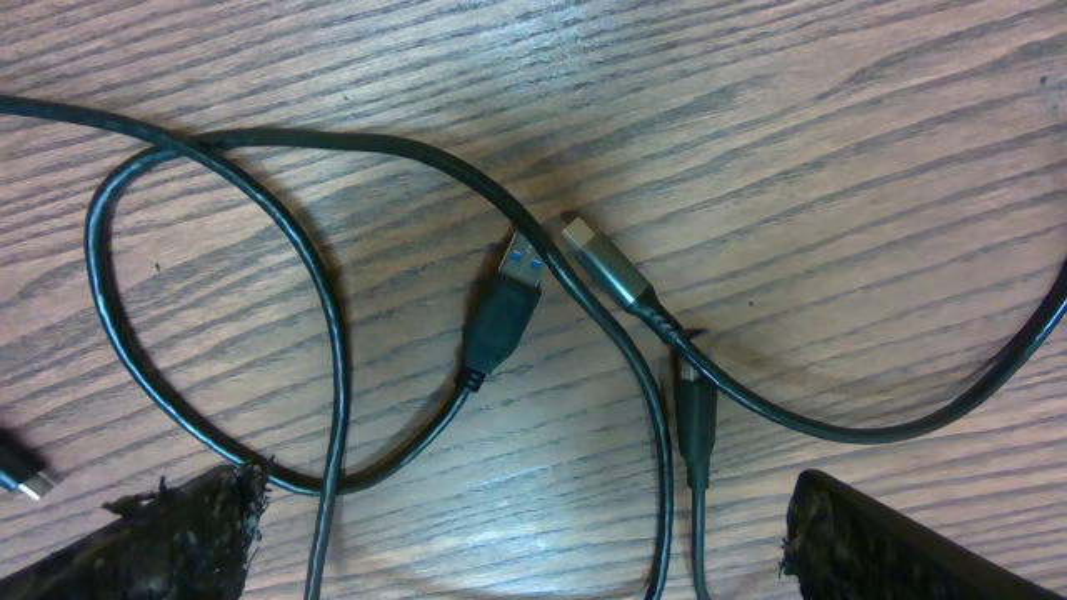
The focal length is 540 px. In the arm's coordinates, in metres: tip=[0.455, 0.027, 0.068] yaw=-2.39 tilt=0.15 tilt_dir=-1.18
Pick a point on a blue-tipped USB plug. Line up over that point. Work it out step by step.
Blue-tipped USB plug: pixel (509, 290)
Spot straight below the gripper: (517, 355)
Gap right in the image ≈ -0.002 m
Gap up in the image ≈ 0.020 m
Image right, in the arm's axes = (cos(yaw), sin(yaw)) = (cos(-2.39), sin(-2.39)) = (-0.731, -0.683)
Image up, in the arm's axes = (-sin(yaw), cos(yaw)) = (0.683, -0.731)
Move = gap right · image right + gap up · image up = -0.002 · (-0.731, -0.683) + 0.020 · (0.683, -0.731) = (0.015, -0.013) m
Target = tip + move = (0.455, 0.027) + (0.015, -0.013) = (0.470, 0.014) m
Length of the move = √(0.015² + (-0.013)²) = 0.01985 m
Lined up to begin with (within 0.02 m)? 0.01985 < 0.02, so yes
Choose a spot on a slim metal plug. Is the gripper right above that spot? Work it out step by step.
Slim metal plug: pixel (604, 269)
Spot straight below the gripper: (517, 355)
Gap right in the image ≈ 0.024 m
Gap up in the image ≈ 0.026 m
Image right, in the arm's axes = (cos(yaw), sin(yaw)) = (cos(-2.39), sin(-2.39)) = (-0.731, -0.683)
Image up, in the arm's axes = (-sin(yaw), cos(yaw)) = (0.683, -0.731)
Move = gap right · image right + gap up · image up = 0.024 · (-0.731, -0.683) + 0.026 · (0.683, -0.731) = (0.000, -0.035) m
Target = tip + move = (0.455, 0.027) + (0.000, -0.035) = (0.455, -0.008) m
Length of the move = √(0.000² + (-0.035)²) = 0.035 m
Lined up (within 0.02 m)? 0.035 ≥ 0.02, so no
